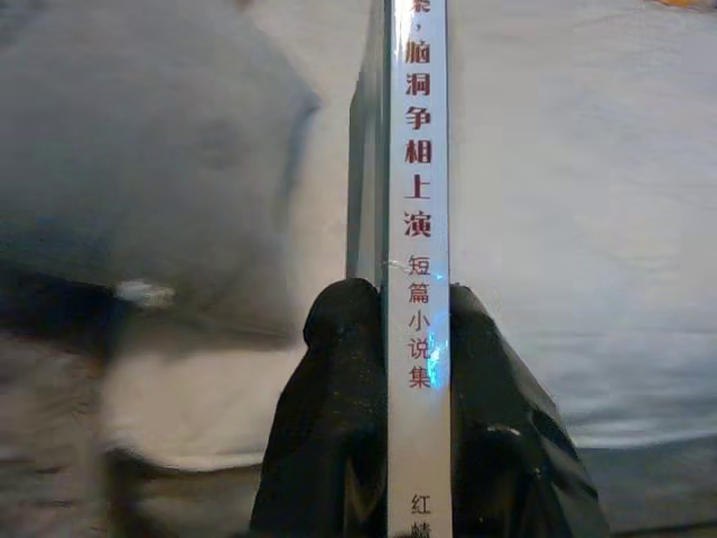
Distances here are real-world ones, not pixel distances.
- distance from pixel [48, 511] to pixel [155, 365]?
- 11.5 cm
- distance from pixel [398, 102] to pixel [40, 231]?
- 28.8 cm
- distance from pixel [348, 355] to pixel [134, 510]?
- 40.6 cm
- Find the depth of pixel [48, 511].
- 31.5 cm
